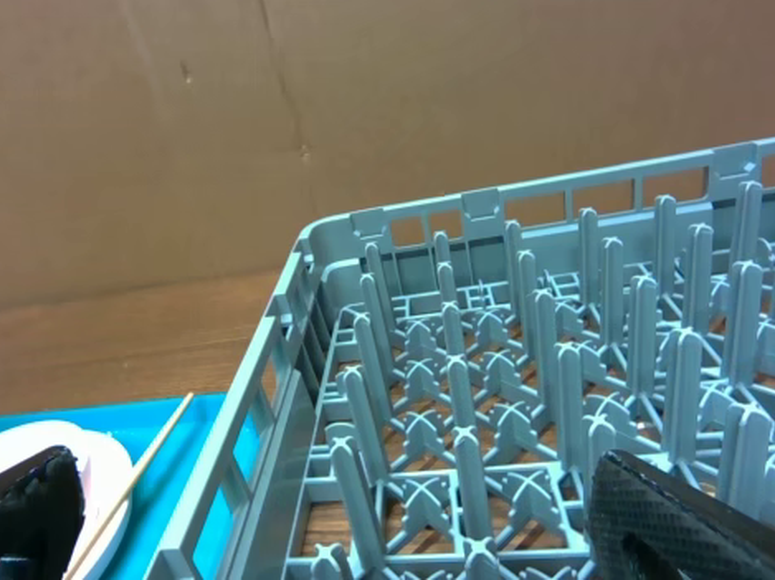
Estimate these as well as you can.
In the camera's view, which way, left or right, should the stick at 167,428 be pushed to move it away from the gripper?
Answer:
left
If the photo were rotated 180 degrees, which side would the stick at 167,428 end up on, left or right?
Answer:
right
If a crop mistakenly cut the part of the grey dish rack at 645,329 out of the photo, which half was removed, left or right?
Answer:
right
